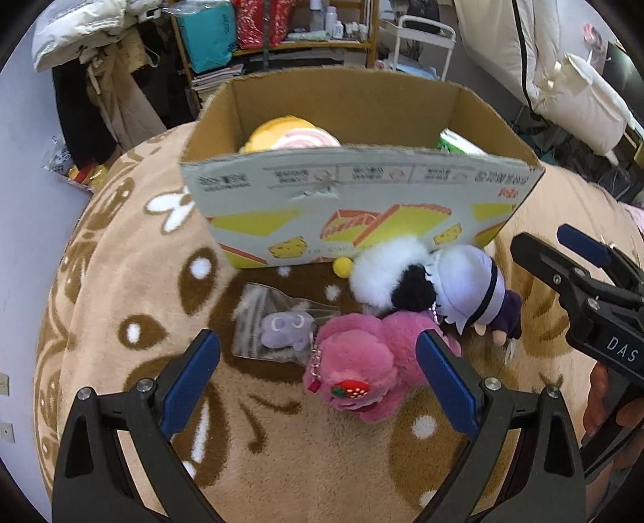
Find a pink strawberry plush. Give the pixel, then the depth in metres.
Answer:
(354, 362), 0.126 metres

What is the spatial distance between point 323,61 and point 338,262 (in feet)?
3.09

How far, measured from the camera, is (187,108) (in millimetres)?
774

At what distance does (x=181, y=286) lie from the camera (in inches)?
7.49

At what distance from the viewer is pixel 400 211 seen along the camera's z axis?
150 millimetres

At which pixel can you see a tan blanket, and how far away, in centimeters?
(132, 290), 18.9 centimeters

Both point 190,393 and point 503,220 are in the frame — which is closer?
point 190,393

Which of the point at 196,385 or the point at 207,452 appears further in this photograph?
the point at 207,452

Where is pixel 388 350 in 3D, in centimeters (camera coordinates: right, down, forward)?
(4.1, 5.2, 13.7)

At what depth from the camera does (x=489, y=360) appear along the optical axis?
0.545 ft

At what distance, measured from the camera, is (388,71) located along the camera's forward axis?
17.9 cm

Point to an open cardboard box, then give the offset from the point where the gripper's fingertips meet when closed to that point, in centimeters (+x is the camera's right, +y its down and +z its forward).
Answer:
(362,201), offset (2.6, -7.0, 1.0)

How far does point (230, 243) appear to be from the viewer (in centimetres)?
16.5

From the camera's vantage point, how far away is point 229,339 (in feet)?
0.58

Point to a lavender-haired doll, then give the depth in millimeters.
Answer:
(475, 294), 149 millimeters

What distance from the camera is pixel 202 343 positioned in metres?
0.09

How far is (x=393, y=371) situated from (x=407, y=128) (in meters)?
0.24

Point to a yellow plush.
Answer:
(281, 135)

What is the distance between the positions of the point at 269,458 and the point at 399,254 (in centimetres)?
17.8

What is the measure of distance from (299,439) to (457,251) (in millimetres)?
185

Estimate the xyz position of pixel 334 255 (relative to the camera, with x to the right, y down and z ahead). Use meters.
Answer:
(0.012, -0.005, 0.192)

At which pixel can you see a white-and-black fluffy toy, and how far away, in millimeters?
(390, 270), 159 millimeters

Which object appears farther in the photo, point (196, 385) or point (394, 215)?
point (394, 215)
